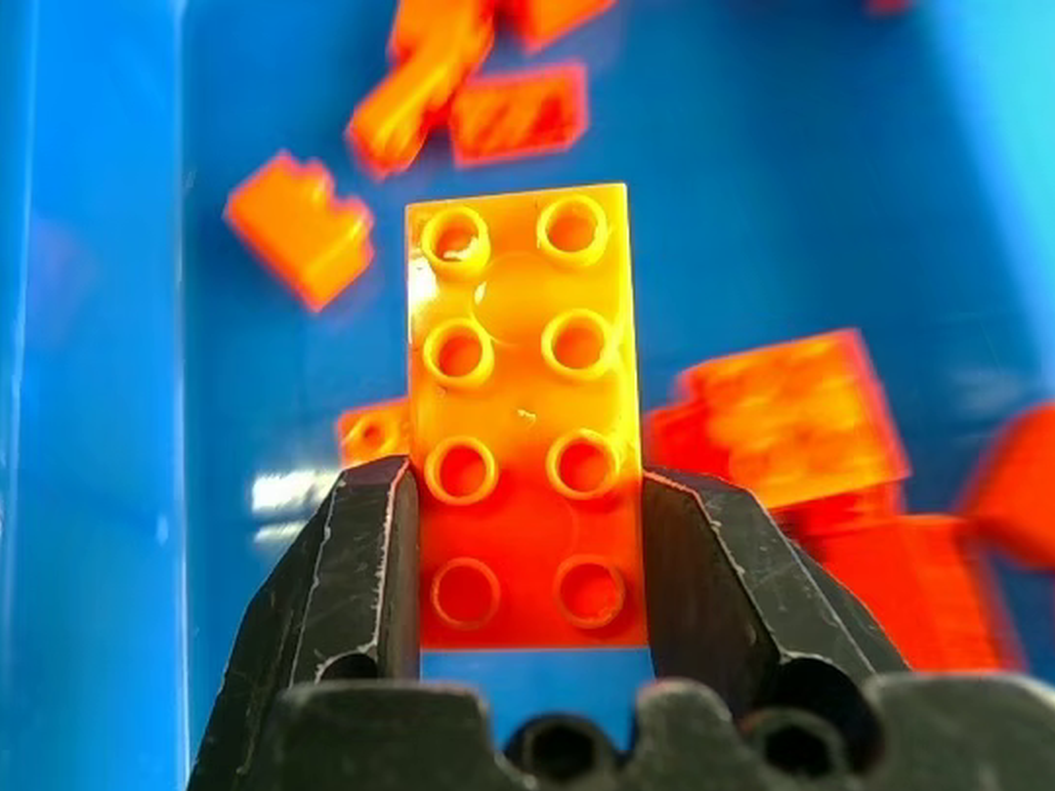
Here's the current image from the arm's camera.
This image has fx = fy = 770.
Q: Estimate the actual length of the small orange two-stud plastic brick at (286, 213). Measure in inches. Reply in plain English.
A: The estimate for the length of the small orange two-stud plastic brick at (286, 213) is 1.4 inches.
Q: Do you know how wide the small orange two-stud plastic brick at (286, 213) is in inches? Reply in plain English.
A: The breadth of the small orange two-stud plastic brick at (286, 213) is about 0.9 inches.
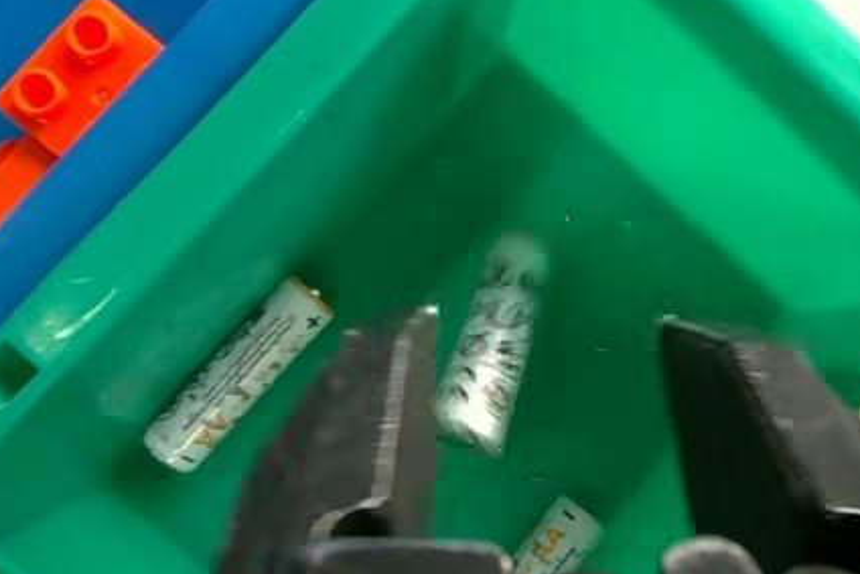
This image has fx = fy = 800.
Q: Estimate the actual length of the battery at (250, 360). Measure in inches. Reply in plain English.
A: The estimate for the length of the battery at (250, 360) is 1.9 inches.
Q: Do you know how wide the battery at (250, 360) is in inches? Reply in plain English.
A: The breadth of the battery at (250, 360) is about 0.5 inches.
